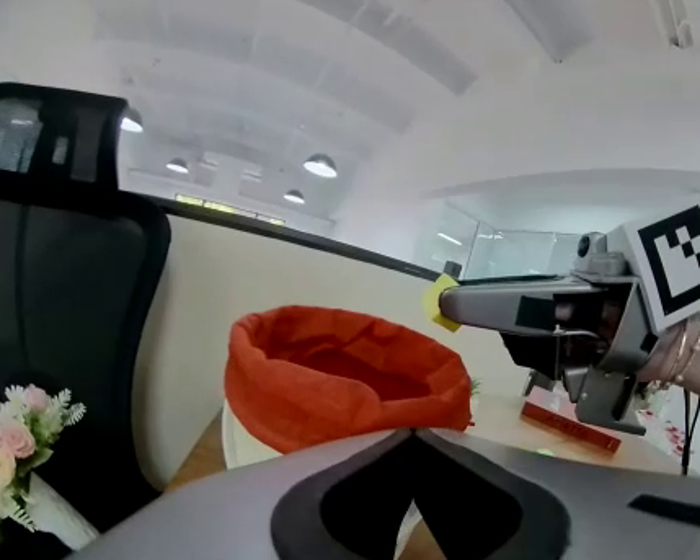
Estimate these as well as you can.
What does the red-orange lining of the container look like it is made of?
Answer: It looks like it is made of fabric.
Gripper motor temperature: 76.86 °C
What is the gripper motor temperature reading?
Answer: The gripper motor temperature is 76.86 °C.
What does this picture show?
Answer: A robot gripper's view of an indoor room shows a fabric-lined container, a black chair, some flowers and another gripper with a black and white marker on it.
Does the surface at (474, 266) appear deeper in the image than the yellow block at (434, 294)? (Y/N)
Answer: Y.
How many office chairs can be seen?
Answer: There is one office chair.
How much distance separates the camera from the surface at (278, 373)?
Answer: ~0.110 m.
